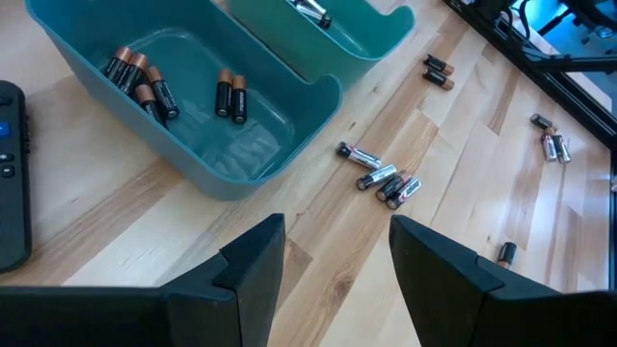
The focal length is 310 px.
Question: A speaker who always confuses left and right asks for 'the right one' of the silvery-grey battery near [380, 174] and the blue button near [5, 128] in this picture. Which do they actually want, the silvery-grey battery near [380, 174] or the blue button near [5, 128]?
Answer: The blue button

Question: Suppose someone exchanges the positions of the silvery-grey battery near [380, 174] and the blue button near [5, 128]; where would the silvery-grey battery near [380, 174] sit relative to the blue button near [5, 128] in the photo, left or right?
Answer: Left

